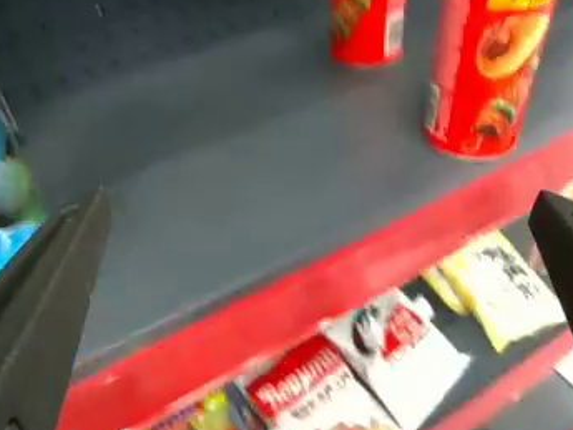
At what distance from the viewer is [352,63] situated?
0.484 metres

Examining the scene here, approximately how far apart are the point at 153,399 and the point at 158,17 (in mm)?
362

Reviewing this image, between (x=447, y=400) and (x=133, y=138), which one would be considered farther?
(x=447, y=400)

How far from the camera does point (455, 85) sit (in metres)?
0.350

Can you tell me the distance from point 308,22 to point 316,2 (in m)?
0.033

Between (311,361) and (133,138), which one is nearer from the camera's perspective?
(133,138)

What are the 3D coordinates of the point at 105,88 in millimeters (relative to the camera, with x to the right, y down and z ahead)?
(-162, -112, 484)

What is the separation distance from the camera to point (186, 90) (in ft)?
1.542

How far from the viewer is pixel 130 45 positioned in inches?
19.66

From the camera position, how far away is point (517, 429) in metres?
1.060

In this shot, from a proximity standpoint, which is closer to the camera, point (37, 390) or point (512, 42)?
point (37, 390)

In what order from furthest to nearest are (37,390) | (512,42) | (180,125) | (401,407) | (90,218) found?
1. (401,407)
2. (180,125)
3. (512,42)
4. (90,218)
5. (37,390)

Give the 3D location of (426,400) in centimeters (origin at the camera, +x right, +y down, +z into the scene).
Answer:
(17.6, 23.6, 67.1)

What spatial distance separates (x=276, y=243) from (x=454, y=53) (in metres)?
0.164

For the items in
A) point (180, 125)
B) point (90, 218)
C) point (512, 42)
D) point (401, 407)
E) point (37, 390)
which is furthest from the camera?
point (401, 407)

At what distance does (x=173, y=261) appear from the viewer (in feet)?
1.035

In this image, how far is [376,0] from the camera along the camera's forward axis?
0.449m

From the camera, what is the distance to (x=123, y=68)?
50.5 cm

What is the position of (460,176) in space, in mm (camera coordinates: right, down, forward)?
(114, -24, 352)

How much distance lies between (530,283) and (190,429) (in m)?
0.527

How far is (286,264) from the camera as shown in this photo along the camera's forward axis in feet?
0.999

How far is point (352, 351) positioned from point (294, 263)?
423 mm

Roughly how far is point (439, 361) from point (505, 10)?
0.505 m
